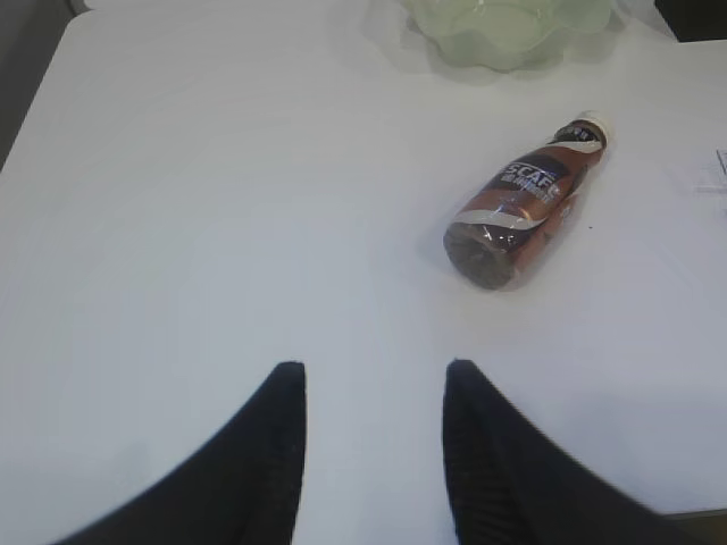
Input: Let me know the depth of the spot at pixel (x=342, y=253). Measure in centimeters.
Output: approx. 41.8 cm
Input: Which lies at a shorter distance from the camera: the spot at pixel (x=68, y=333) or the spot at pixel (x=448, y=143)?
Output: the spot at pixel (x=68, y=333)
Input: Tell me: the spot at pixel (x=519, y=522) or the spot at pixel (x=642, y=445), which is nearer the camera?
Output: the spot at pixel (x=519, y=522)
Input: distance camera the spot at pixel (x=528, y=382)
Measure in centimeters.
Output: approx. 34.9 cm
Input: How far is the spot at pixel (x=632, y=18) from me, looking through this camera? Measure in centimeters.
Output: approx. 56.8 cm
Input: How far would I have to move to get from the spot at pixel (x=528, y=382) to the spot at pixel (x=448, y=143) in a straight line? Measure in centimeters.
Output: approx. 21.9 cm
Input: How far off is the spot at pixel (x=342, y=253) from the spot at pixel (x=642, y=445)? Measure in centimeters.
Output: approx. 22.8 cm
